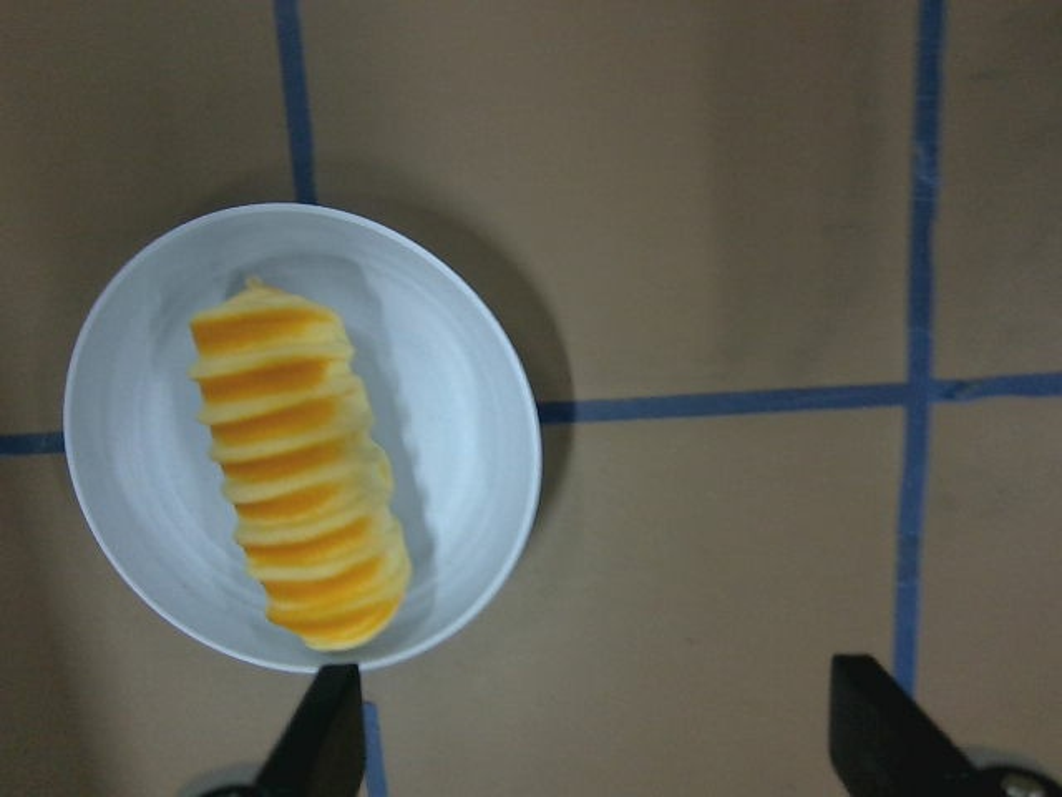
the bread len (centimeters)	15.1
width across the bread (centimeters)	6.0
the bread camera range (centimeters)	29.8
